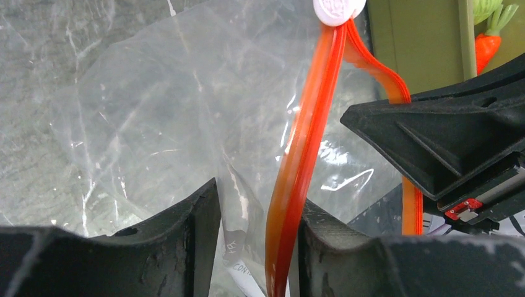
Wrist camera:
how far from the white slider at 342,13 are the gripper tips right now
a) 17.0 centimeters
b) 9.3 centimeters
b) 9.3 centimeters
